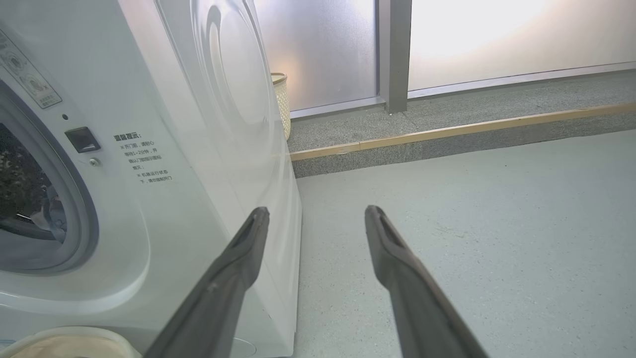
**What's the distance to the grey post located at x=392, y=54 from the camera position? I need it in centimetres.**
95.9 cm.

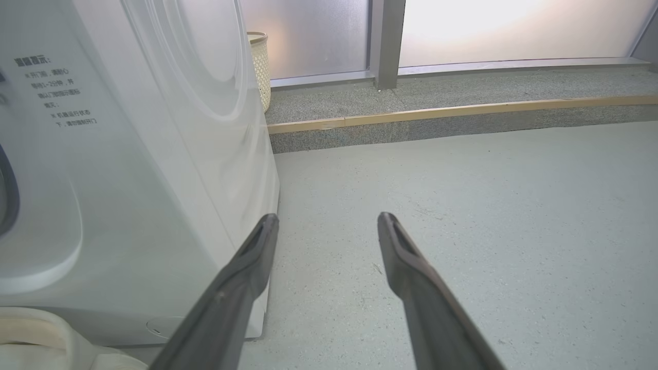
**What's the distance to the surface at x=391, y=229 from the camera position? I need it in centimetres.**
9.7 cm.

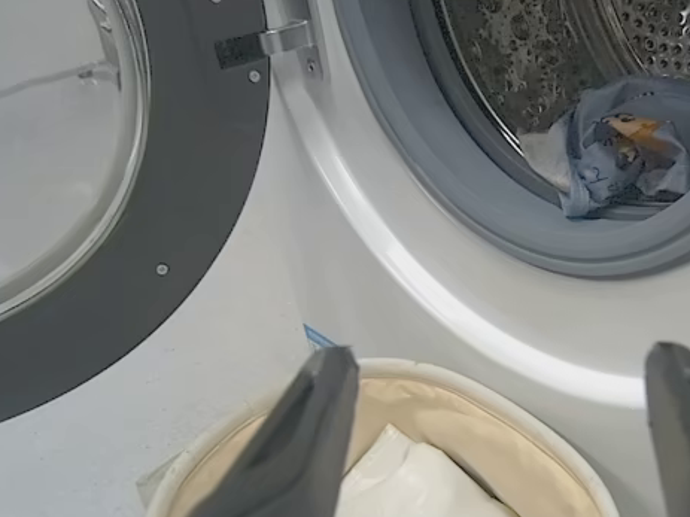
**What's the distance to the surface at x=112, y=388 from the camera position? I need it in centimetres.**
98.6 cm.

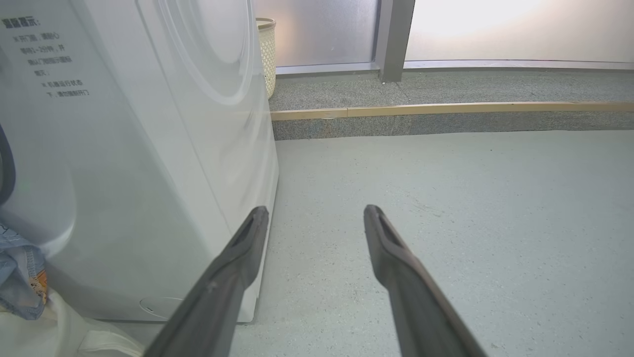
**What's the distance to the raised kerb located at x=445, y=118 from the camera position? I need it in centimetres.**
89.2 cm.

